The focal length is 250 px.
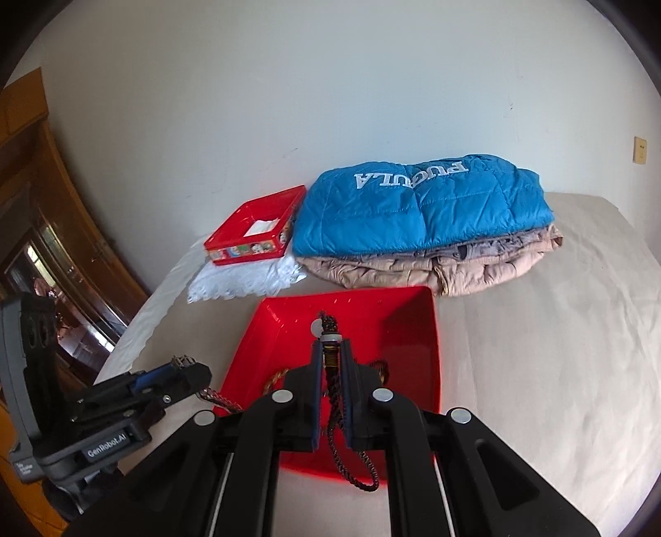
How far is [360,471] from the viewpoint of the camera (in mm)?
213

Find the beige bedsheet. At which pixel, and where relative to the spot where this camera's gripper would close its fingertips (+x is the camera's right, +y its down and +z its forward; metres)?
(537, 351), offset (0.267, 0.054, 0.108)

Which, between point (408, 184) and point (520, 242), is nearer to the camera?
point (520, 242)

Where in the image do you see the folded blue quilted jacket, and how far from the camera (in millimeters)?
(413, 207), 382 millimeters

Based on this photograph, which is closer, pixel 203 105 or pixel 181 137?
pixel 203 105

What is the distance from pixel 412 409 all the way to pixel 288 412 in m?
0.037

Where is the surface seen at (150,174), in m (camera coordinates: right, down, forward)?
(-0.717, -0.429, 0.761)

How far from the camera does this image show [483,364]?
26.1cm

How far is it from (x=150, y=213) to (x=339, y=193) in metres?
0.956

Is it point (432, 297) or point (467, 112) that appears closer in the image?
point (432, 297)

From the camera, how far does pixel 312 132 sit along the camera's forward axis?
57.0 cm

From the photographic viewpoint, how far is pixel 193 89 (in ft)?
1.683

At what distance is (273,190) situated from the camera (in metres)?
0.719

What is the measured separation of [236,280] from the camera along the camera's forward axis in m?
0.531

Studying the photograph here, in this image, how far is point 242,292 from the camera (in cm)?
52.1

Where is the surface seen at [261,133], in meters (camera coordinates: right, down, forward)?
(-0.190, -0.409, 0.596)

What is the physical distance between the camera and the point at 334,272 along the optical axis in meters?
0.455

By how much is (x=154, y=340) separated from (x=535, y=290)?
80.1 cm

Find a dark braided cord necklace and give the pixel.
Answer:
(337, 417)

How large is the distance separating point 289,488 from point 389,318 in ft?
0.876
